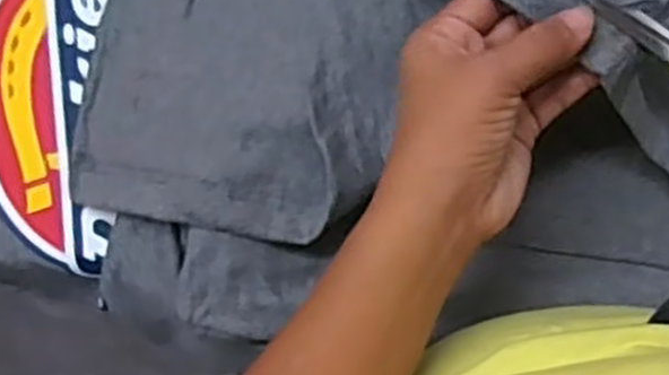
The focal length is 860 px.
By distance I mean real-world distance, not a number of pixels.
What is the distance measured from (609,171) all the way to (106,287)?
10.73 inches

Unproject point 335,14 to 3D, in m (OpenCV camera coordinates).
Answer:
(0.002, -0.083, 0.426)

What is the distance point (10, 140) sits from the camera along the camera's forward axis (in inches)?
20.18

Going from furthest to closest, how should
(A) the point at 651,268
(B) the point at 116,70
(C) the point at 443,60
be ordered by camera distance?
(B) the point at 116,70
(A) the point at 651,268
(C) the point at 443,60

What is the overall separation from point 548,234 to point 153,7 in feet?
0.764

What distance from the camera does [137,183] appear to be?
1.464ft

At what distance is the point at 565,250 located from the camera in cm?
42.6

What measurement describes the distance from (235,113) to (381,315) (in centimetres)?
14.1

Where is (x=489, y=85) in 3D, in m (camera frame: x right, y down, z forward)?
(0.062, -0.041, 0.339)

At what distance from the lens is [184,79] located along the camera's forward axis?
445mm

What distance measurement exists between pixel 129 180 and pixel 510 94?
0.674 ft

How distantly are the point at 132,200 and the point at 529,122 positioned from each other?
19.8 cm

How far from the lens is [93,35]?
50.5cm

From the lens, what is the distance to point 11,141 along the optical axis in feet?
1.678

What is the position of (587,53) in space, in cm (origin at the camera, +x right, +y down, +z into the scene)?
(10.8, -5.8, 36.2)

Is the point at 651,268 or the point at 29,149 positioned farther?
the point at 29,149

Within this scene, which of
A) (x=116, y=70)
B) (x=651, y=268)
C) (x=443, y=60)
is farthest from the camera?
(x=116, y=70)

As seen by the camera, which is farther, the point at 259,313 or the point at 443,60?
the point at 259,313

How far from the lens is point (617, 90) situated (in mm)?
371

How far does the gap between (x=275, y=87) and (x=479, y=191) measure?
0.130 metres

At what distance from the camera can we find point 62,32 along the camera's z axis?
510 millimetres

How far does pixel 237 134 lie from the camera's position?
42.7 cm
